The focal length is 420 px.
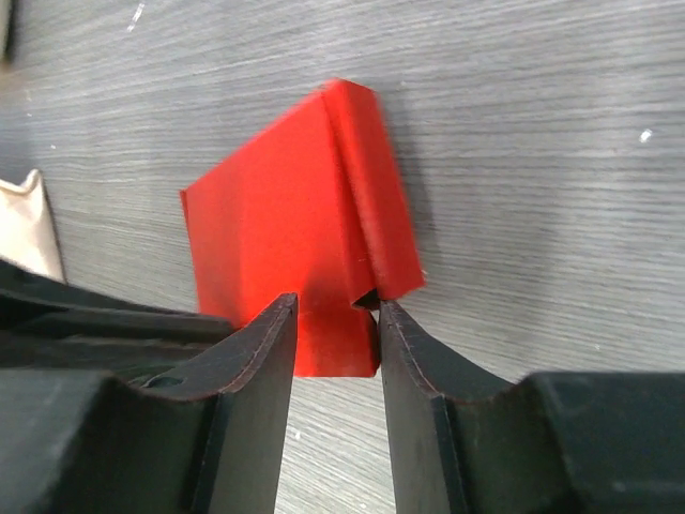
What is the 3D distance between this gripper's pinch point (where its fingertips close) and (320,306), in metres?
0.009

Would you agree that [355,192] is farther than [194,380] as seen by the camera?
Yes

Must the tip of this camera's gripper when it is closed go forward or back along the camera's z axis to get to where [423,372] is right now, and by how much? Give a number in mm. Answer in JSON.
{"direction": "back", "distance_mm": 68}

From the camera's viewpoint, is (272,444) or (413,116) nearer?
(272,444)

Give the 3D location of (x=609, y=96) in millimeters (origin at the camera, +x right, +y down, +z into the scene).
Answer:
(89, -54, 139)

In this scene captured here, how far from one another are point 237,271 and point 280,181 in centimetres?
5.0

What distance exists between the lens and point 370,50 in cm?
18.7

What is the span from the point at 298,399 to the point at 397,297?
0.375 ft

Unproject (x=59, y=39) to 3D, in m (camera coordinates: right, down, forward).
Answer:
(-0.236, -0.180, 0.344)

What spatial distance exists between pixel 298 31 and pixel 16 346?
0.180m

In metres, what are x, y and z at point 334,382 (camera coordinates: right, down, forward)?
(-0.005, 0.065, 0.215)

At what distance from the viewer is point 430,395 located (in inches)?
2.56

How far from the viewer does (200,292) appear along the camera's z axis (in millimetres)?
219

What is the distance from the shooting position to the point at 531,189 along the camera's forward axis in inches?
6.12

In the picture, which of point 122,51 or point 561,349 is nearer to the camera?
point 561,349

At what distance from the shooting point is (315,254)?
15.8 cm

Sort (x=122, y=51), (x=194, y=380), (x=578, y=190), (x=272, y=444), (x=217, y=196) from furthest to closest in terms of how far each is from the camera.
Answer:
(x=122, y=51) → (x=217, y=196) → (x=578, y=190) → (x=272, y=444) → (x=194, y=380)

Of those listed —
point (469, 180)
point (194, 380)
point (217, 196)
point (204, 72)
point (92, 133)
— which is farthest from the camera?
point (92, 133)

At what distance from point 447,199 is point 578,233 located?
0.050 m

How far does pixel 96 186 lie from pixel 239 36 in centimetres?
18.5

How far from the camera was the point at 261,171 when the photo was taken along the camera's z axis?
18.0 cm

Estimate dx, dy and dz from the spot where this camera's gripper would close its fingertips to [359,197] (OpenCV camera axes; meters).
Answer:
(0.008, -0.039, 0.001)

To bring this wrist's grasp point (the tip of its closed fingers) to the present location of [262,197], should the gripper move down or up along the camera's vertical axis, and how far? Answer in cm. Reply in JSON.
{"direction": "up", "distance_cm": 4.3}

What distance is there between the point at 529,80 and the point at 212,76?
0.178m

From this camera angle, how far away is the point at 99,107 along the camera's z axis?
1.050 feet

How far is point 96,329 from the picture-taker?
15.2cm

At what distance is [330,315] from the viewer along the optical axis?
0.154 m
